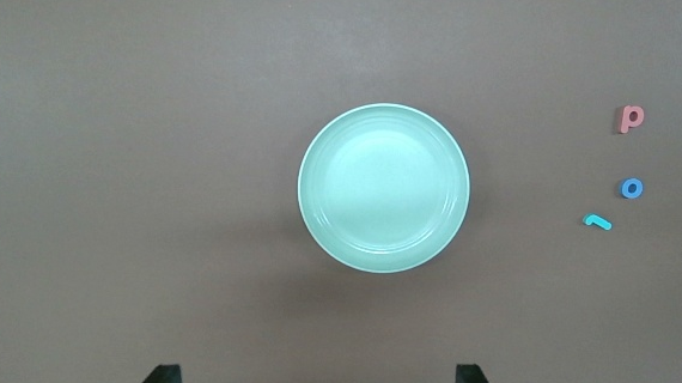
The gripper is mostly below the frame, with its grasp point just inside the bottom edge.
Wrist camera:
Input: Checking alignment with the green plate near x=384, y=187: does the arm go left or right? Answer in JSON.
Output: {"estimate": "right"}
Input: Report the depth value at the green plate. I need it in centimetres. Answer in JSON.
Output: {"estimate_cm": 55.3}
